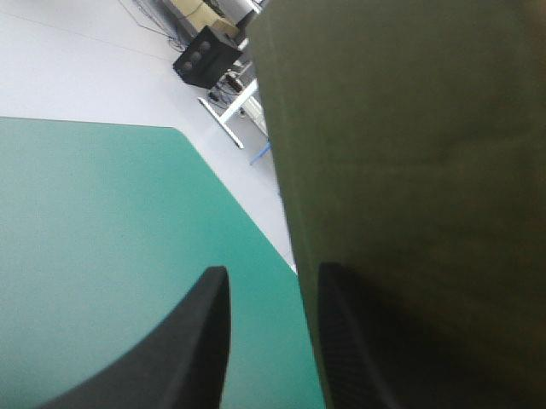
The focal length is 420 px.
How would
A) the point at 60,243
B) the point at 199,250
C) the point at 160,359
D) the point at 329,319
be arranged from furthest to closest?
the point at 199,250, the point at 60,243, the point at 329,319, the point at 160,359

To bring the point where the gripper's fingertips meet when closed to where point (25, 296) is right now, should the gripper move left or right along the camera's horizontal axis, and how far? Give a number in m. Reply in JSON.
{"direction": "left", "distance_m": 0.232}

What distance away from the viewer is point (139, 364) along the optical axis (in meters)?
0.072

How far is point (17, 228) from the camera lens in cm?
45.0

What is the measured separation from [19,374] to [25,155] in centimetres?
28.8

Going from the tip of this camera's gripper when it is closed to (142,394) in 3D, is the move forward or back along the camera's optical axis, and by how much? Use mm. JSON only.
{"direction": "back", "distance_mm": 58}

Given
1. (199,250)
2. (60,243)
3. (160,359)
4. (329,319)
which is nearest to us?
(160,359)

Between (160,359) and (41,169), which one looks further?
(41,169)

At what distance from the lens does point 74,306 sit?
0.430m

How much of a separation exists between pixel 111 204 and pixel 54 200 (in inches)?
3.22

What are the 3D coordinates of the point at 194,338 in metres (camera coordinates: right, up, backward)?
(-0.014, -0.029, -0.080)

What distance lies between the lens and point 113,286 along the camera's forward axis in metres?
0.484

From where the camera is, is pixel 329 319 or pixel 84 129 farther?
pixel 84 129

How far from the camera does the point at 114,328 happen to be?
17.48 inches

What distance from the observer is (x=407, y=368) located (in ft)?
0.223

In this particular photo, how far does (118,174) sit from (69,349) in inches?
12.17

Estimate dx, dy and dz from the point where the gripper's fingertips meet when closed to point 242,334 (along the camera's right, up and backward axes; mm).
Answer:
(-39, -179, -469)

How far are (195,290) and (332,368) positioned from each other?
1.48 inches

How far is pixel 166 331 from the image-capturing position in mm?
83

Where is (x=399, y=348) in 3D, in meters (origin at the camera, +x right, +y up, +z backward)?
(0.023, -0.029, -0.075)

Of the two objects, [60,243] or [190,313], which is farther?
[60,243]

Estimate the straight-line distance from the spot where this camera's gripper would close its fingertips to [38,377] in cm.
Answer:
33.7

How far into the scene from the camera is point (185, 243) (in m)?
0.644

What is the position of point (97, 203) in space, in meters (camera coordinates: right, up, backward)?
(-0.230, -0.026, -0.568)

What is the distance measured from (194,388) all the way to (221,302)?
0.030 m

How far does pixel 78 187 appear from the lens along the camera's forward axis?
564 millimetres

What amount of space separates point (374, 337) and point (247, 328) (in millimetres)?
560
